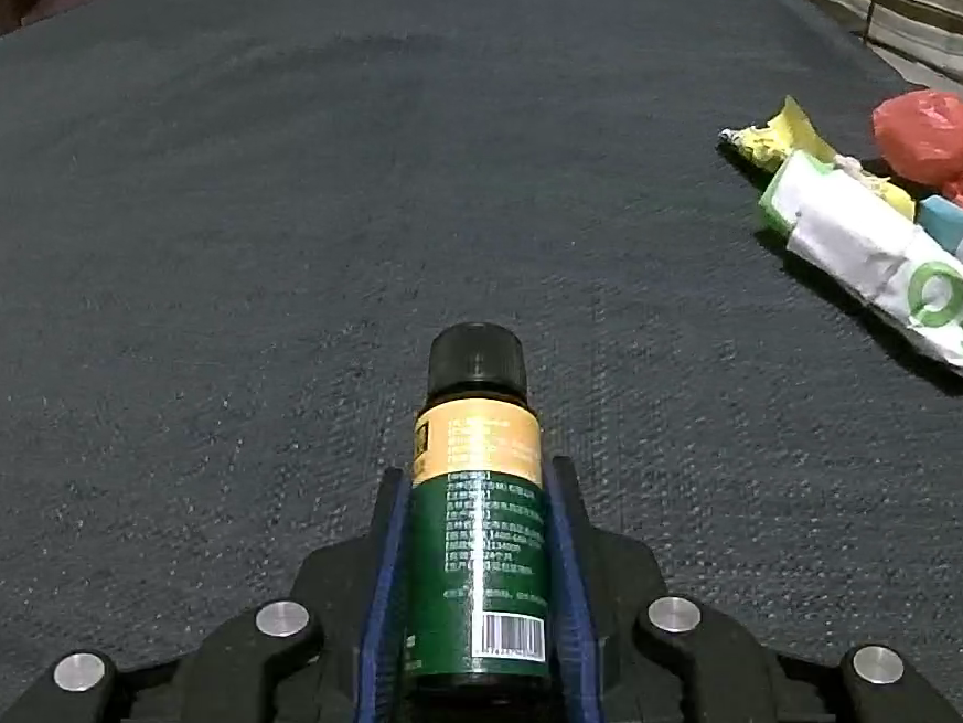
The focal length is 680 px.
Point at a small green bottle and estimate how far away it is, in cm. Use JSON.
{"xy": [480, 578], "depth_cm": 9.5}
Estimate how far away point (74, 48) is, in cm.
34.1
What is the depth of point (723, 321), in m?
0.176
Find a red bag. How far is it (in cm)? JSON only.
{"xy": [928, 135], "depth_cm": 19.5}
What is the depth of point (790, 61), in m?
0.336
